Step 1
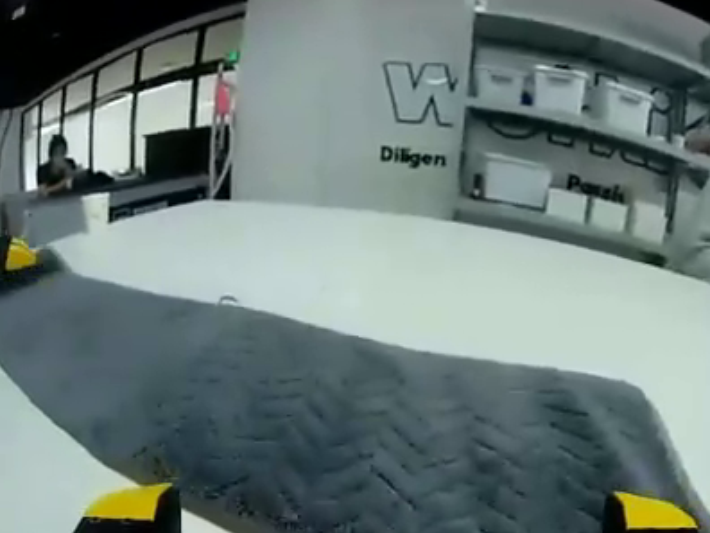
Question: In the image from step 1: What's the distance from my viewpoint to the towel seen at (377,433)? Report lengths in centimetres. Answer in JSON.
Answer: {"answer_cm": 18.0}

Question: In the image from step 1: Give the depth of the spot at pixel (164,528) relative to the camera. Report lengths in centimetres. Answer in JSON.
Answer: {"answer_cm": 7.1}

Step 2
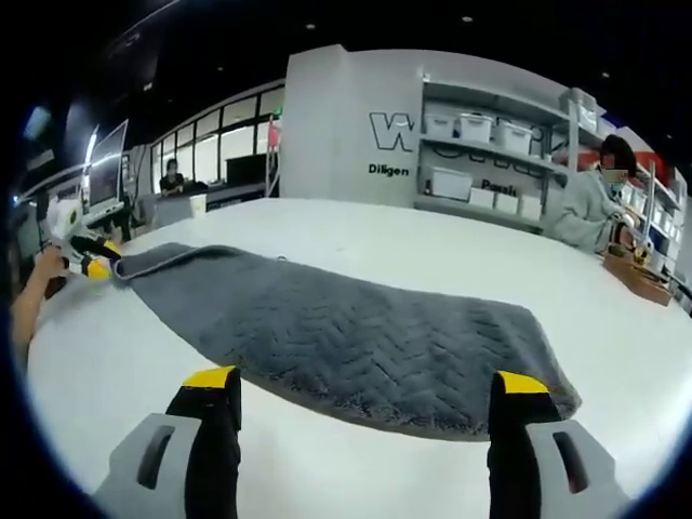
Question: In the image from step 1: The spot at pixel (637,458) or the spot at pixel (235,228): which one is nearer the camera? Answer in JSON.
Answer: {"answer": "spot at pixel (637,458)"}

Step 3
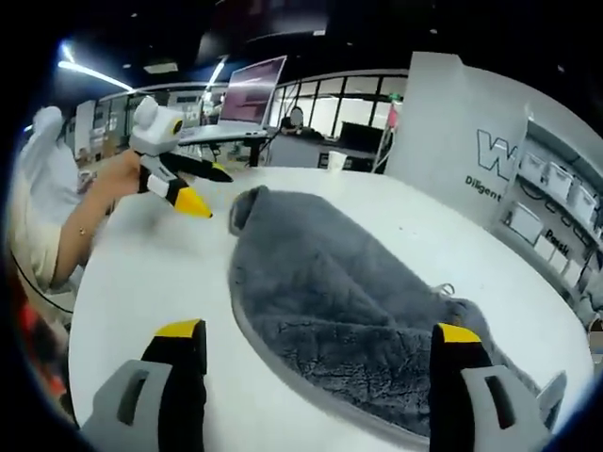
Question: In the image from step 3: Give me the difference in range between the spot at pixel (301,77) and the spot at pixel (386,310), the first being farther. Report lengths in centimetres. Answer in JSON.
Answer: {"answer_cm": 403.7}

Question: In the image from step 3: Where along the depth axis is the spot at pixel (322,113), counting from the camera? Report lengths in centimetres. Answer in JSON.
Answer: {"answer_cm": 432.1}

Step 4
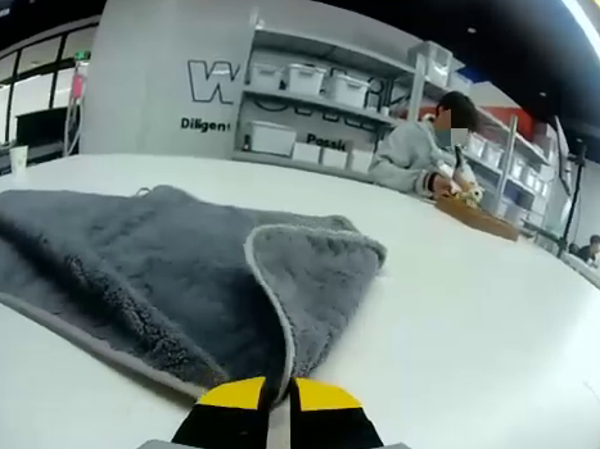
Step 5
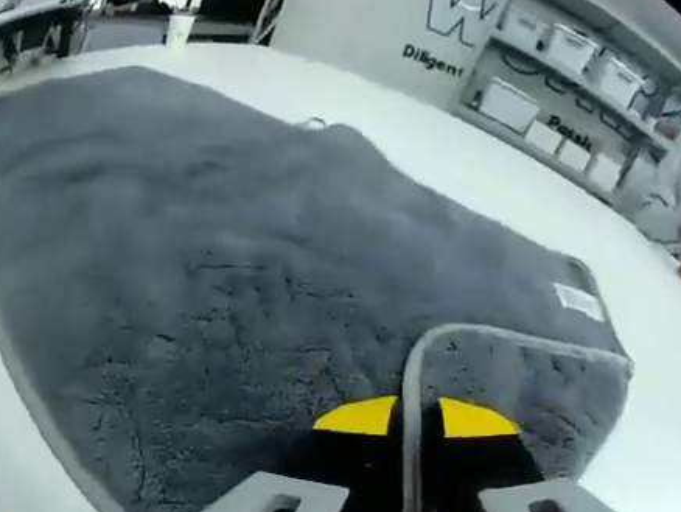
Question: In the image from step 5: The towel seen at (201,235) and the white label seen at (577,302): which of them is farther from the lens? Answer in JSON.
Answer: {"answer": "white label"}

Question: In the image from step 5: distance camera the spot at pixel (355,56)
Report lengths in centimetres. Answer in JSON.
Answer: {"answer_cm": 238.4}

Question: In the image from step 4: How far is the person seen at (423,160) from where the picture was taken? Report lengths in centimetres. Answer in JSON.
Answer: {"answer_cm": 126.0}

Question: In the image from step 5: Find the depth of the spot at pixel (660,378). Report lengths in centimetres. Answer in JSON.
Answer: {"answer_cm": 16.9}

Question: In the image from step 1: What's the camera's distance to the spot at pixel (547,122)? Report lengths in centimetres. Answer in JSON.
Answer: {"answer_cm": 215.0}

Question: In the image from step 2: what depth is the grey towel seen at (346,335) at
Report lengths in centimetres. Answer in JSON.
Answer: {"answer_cm": 19.7}

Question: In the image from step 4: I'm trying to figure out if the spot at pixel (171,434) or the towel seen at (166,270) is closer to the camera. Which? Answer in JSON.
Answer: {"answer": "spot at pixel (171,434)"}

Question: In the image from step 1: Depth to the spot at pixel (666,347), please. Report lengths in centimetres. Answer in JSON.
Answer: {"answer_cm": 31.6}

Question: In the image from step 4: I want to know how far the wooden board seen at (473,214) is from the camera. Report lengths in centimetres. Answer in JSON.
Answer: {"answer_cm": 82.9}

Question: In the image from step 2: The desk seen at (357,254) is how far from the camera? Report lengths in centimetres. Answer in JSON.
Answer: {"answer_cm": 39.5}

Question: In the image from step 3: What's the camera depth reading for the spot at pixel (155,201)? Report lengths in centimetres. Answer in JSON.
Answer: {"answer_cm": 32.3}

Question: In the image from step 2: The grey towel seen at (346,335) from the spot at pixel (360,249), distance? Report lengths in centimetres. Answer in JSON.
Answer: {"answer_cm": 24.7}

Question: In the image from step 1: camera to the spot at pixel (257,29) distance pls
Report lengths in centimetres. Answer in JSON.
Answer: {"answer_cm": 246.2}

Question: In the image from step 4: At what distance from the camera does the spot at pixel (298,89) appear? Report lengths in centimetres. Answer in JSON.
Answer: {"answer_cm": 199.6}

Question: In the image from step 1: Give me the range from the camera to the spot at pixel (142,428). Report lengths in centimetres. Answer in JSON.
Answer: {"answer_cm": 16.8}

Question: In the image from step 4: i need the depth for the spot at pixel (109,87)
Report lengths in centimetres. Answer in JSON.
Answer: {"answer_cm": 203.5}

